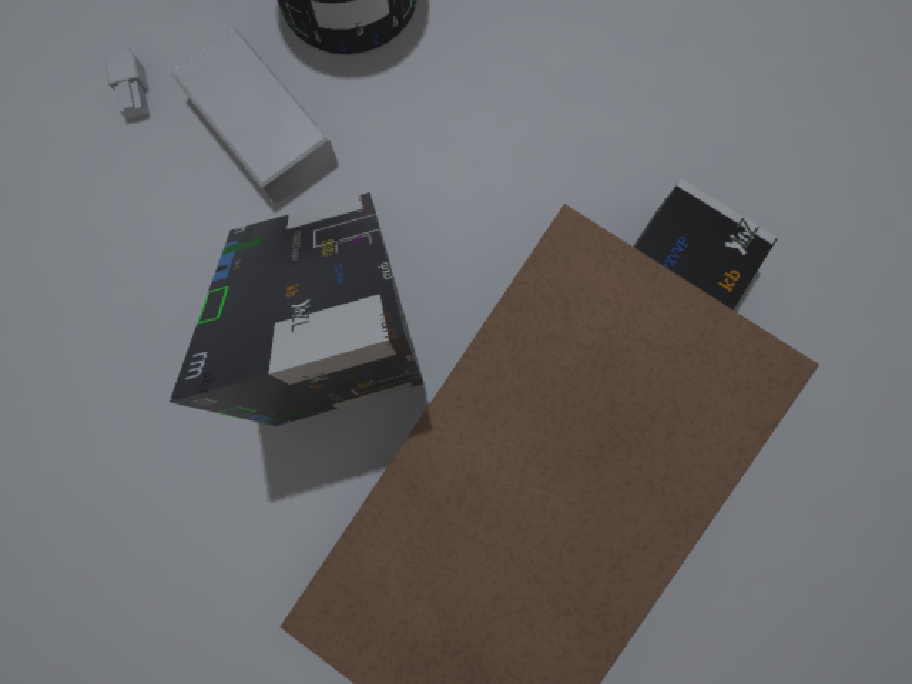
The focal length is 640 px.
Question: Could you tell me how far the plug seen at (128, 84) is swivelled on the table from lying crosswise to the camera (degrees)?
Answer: 75

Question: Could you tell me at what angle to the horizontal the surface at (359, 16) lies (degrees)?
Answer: 90

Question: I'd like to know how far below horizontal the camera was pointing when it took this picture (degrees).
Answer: 79

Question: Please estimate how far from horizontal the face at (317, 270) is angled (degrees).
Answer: 48

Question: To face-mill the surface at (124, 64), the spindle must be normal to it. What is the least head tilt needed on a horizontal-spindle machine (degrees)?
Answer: 89

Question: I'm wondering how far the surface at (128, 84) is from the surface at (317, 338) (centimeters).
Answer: 21.4

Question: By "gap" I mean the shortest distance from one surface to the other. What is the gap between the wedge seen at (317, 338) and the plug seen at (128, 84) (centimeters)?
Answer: 7.7

